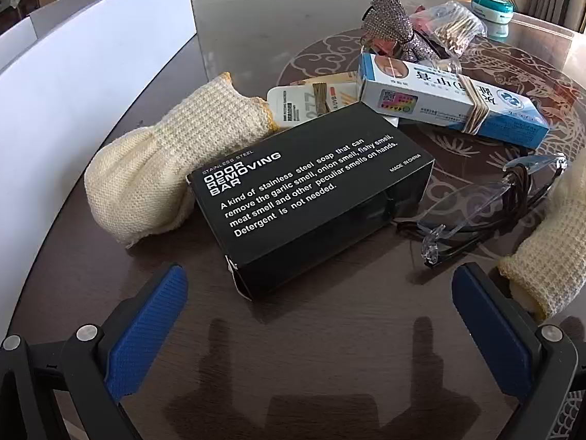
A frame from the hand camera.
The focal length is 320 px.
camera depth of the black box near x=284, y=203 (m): 0.139
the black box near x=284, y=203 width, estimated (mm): 69
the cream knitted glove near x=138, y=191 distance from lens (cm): 15.2
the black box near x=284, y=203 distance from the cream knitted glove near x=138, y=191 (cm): 8.3
